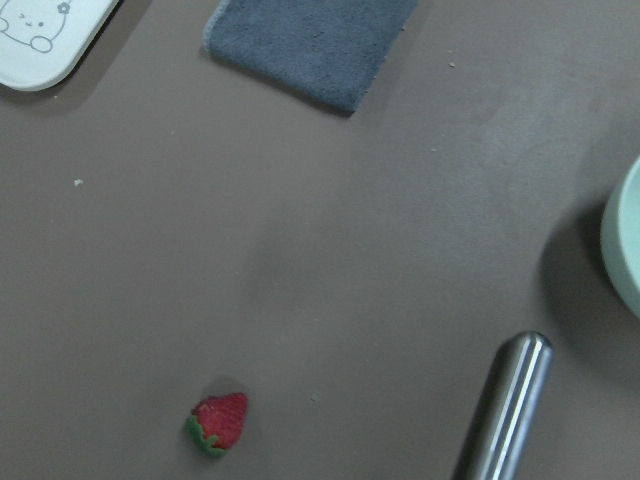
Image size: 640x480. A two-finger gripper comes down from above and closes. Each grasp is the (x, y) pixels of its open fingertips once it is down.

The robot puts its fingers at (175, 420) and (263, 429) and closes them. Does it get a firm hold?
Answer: Yes

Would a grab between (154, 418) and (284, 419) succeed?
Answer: Yes

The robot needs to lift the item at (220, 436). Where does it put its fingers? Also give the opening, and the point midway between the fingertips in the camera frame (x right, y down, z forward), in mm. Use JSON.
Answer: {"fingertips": [[199, 382], [243, 461]], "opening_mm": 53, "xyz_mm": [-59, 109, 274]}

